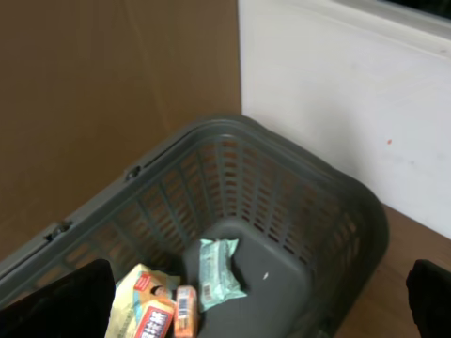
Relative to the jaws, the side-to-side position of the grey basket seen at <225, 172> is 5.5 centimeters to the left.
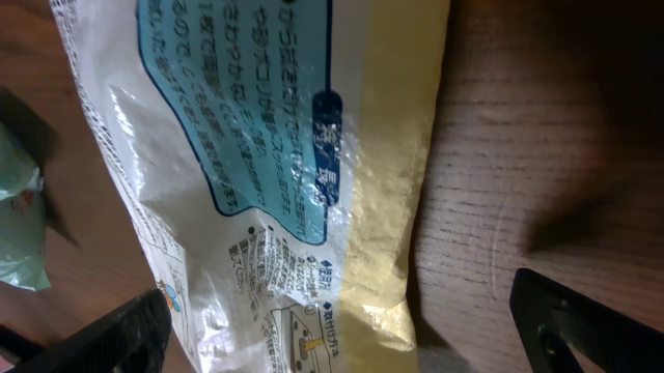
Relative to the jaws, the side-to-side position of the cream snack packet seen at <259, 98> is 1.4 centimeters to the left.
